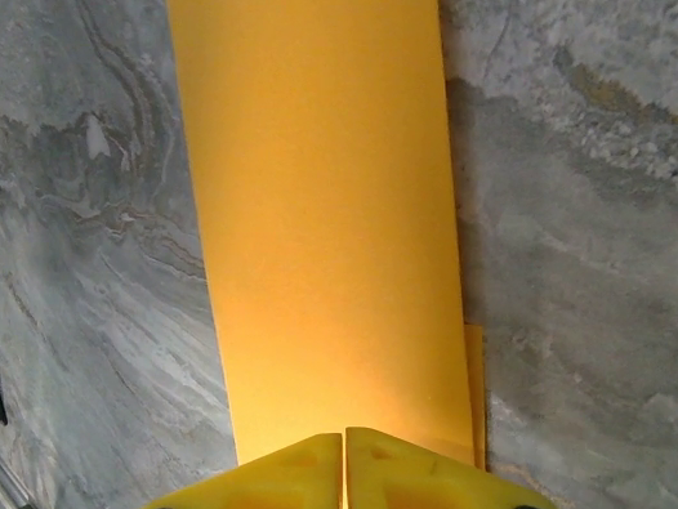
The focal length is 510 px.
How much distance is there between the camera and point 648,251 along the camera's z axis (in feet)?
0.25

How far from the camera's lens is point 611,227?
0.08 m

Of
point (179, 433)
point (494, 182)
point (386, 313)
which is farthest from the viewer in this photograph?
point (179, 433)

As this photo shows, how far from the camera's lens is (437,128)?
9.6 cm

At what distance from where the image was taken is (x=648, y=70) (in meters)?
0.07

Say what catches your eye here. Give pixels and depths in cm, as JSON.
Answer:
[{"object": "grey tabletop", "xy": [596, 237], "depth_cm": 8.1}]

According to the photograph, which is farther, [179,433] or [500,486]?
[179,433]

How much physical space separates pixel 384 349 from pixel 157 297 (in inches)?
4.57

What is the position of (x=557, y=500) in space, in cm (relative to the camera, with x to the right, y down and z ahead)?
(4.2, 4.7, 9.4)

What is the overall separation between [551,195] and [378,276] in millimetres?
41

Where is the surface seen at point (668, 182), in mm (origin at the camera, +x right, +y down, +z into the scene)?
(48, -11, 73)

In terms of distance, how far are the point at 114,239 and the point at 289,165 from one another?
124 millimetres

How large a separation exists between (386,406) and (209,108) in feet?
0.32

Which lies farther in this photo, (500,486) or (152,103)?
(152,103)

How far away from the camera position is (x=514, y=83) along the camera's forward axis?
0.09m

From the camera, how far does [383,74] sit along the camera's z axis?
0.10 meters

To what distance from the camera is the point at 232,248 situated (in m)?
0.15

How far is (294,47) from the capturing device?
11.7 centimetres
